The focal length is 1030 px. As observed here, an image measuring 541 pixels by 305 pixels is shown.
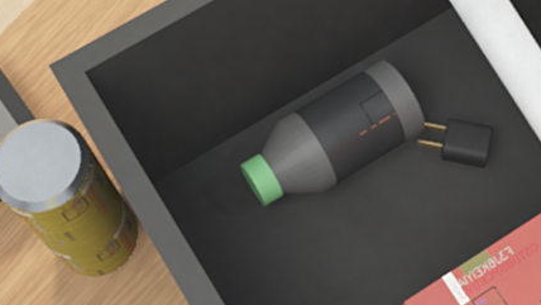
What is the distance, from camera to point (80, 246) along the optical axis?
598mm

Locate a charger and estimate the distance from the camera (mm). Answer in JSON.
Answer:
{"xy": [461, 142], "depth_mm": 649}

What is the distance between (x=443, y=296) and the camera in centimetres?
48.0

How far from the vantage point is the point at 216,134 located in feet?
2.196

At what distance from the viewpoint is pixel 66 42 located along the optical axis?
2.385ft

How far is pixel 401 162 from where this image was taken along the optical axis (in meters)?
0.668
